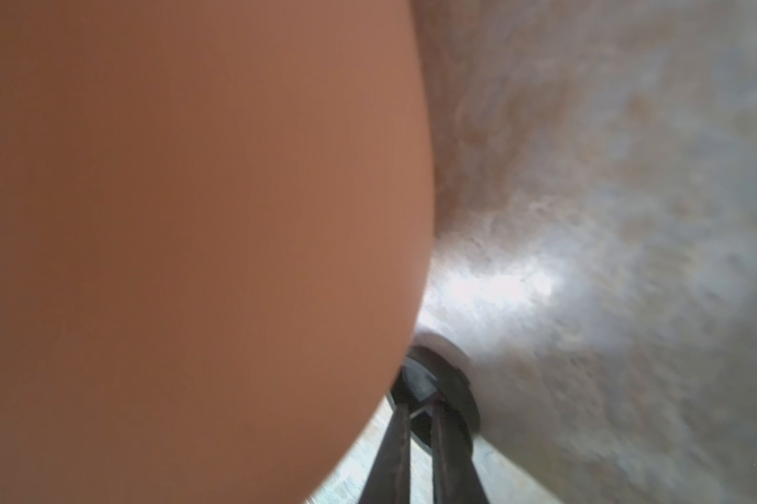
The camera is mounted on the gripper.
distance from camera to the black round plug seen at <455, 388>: 9 cm
